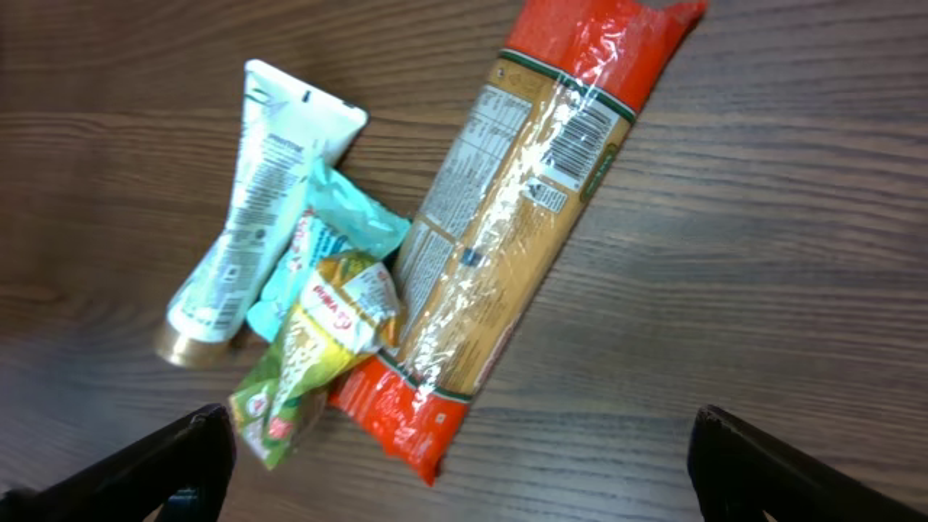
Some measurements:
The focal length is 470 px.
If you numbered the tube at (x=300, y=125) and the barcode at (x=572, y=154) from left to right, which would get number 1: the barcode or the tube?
the tube

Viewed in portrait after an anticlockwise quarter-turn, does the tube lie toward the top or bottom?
bottom

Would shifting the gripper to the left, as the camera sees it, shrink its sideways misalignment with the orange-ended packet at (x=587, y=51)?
no

